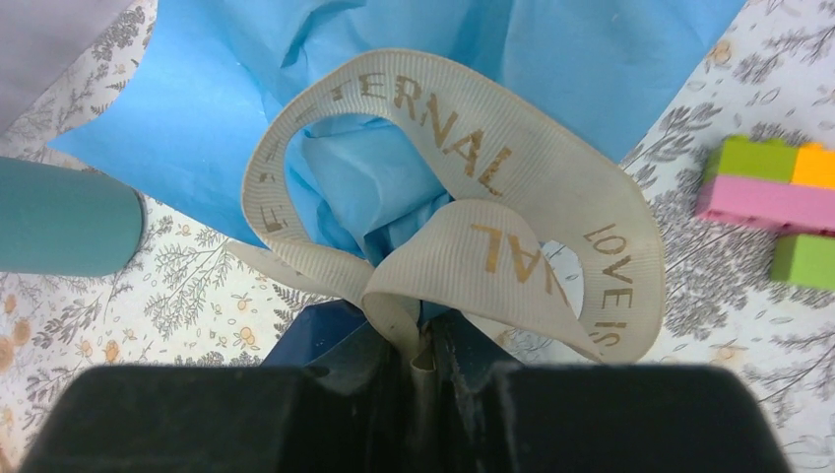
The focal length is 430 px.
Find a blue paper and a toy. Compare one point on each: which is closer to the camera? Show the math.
Blue paper: pixel (155, 147), depth: about 14.2 cm
Toy: pixel (804, 251), depth: about 21.4 cm
Compare the depths: 14.2 < 21.4
Closer to the camera: blue paper
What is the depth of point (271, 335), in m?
0.348
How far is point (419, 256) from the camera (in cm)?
8.8
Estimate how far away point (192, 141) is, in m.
0.143
